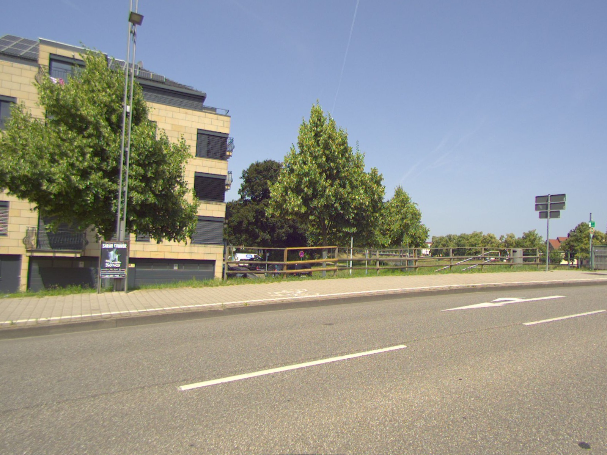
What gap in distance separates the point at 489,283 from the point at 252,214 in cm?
3517

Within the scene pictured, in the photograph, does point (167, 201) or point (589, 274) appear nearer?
point (167, 201)

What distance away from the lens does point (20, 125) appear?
1166 cm

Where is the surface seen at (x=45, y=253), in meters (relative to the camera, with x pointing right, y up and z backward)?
(-13.16, -1.27, -19.16)

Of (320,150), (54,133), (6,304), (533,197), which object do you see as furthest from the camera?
(533,197)

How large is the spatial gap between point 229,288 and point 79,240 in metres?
15.5

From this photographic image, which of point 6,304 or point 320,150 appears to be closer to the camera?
point 6,304

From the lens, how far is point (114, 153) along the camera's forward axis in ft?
37.4

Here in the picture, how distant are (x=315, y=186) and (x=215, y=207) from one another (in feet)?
38.0

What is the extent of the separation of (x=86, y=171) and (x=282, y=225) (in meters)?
33.6

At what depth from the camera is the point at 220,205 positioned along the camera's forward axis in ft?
79.9

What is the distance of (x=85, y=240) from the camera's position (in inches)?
829

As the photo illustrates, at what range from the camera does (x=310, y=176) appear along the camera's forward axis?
14.0 metres

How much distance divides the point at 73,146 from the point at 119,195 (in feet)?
5.96

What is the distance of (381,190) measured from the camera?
1578 cm

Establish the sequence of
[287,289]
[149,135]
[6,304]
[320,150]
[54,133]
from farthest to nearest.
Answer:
[320,150], [149,135], [54,133], [287,289], [6,304]

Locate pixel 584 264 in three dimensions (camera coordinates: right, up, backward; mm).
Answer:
(14735, -1876, -19442)

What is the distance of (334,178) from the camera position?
14.3 meters

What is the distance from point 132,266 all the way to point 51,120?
12.8 metres

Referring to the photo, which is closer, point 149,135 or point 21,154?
point 21,154

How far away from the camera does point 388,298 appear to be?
936 cm

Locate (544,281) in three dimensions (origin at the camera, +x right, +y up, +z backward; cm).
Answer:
(850, -183, -1308)

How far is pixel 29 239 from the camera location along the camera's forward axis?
20.1m
